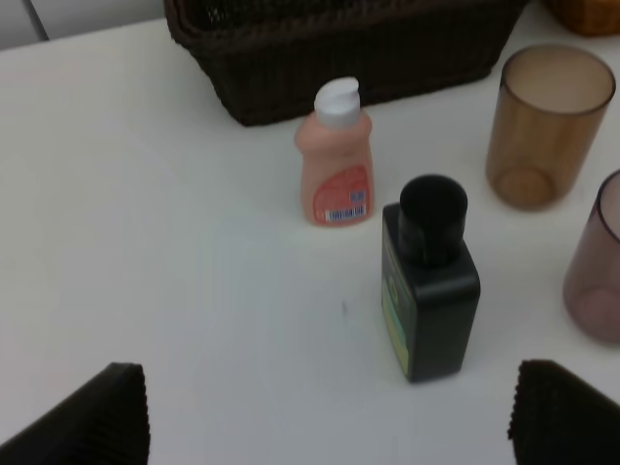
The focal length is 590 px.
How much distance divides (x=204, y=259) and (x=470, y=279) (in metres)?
0.222

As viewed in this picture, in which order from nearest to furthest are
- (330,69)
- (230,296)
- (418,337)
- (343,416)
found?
(418,337) → (343,416) → (230,296) → (330,69)

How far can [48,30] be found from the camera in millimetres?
627

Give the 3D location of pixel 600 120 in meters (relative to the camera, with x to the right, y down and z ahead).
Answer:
(0.181, -0.070, 0.374)

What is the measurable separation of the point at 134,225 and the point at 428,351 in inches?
10.04

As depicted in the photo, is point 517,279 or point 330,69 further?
point 330,69

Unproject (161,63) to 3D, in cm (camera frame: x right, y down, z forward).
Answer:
(-14.5, -16.6, 58.7)

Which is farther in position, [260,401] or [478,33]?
[478,33]

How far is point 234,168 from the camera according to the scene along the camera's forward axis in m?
0.501

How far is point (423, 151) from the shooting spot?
502mm

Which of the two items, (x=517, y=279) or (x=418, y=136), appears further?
(x=418, y=136)

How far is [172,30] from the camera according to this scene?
1.462 ft

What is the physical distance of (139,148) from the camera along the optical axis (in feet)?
1.707

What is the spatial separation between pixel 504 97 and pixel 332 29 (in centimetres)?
13.7

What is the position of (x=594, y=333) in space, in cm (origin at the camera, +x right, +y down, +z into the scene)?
(18.1, 6.5, 38.4)

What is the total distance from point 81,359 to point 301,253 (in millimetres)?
168

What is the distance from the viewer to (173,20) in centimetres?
44.8

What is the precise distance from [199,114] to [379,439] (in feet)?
1.069

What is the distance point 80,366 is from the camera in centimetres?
40.1

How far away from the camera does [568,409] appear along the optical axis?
0.315ft

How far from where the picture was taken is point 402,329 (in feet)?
1.131

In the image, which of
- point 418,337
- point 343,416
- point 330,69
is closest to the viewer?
point 418,337

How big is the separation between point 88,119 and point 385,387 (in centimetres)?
36.1
